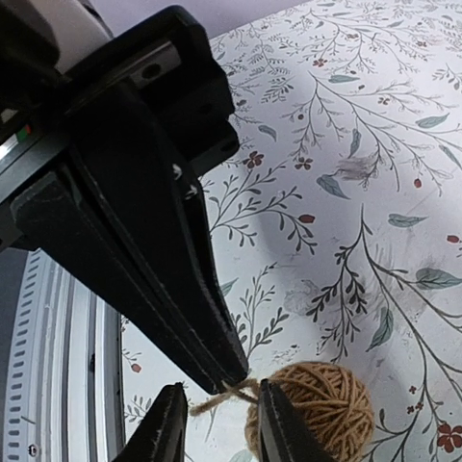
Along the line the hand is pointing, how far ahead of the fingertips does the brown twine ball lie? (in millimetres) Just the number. 6
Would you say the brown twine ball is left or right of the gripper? right
